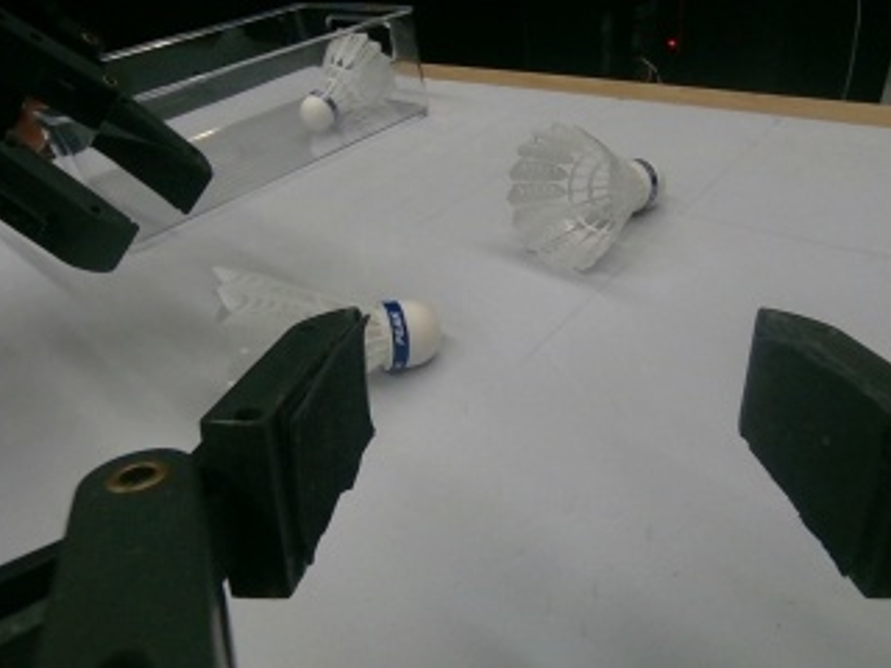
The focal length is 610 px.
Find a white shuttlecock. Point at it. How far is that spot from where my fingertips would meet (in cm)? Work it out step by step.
Where the fingertips would meet: at (556, 369), depth ≈ 11.2 cm
White shuttlecock: at (580, 187), depth ≈ 27.5 cm
Ahead = object depth - fingertip depth = 27.5 - 11.2 = 16.3 cm
Right of the fingertips ≈ 2.4 cm
Down from the fingertips ≈ -7.3 cm
Straight-line distance = √(ahead² + right² + down²) = √(16.3² + 2.4² + (-7.3)²) = 18.0 cm
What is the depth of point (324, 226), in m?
0.34
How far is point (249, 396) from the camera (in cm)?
7.5
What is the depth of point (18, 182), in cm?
16.9
